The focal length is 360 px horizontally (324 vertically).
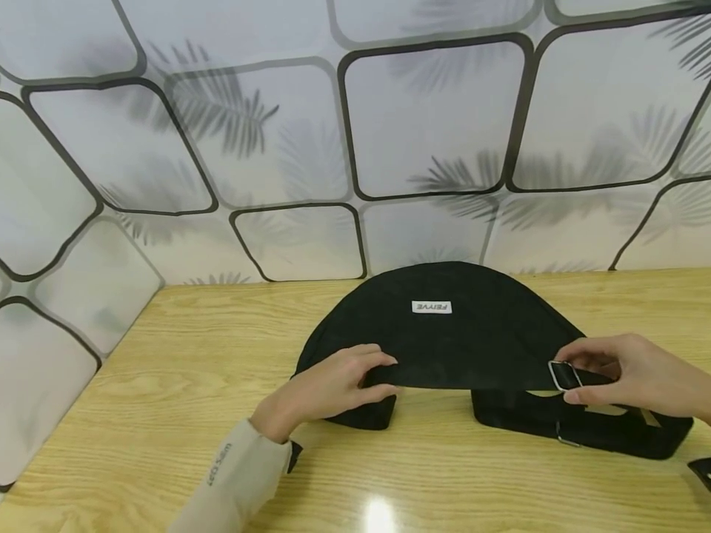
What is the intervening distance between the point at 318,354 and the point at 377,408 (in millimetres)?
118

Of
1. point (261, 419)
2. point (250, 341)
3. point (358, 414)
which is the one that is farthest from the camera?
point (250, 341)

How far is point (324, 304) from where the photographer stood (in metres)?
0.593

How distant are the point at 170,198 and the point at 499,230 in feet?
1.571

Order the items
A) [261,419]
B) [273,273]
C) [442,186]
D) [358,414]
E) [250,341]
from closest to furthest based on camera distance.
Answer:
[261,419]
[358,414]
[442,186]
[250,341]
[273,273]

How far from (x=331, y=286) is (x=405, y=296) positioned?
0.136 meters

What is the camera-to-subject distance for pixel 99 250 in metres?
0.532

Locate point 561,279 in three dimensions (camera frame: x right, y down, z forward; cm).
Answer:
(33.4, 2.4, 58.7)

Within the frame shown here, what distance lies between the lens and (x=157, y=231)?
0.562m

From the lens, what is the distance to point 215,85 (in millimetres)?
384

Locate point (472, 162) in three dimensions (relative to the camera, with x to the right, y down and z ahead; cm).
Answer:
(14.6, -14.4, 44.8)

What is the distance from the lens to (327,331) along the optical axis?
1.694 feet

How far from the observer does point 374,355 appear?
1.260 ft

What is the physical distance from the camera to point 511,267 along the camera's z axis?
0.599 metres

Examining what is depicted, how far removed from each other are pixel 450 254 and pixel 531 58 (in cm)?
31.2

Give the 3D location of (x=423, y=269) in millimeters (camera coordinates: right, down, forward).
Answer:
(118, 5, 625)

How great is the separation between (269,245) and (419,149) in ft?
0.926

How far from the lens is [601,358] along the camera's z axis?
0.381 m

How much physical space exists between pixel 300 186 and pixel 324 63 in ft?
0.547

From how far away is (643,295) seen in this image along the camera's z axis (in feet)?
1.774

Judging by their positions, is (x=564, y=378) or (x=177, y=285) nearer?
(x=564, y=378)

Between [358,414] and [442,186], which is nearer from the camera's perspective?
[358,414]
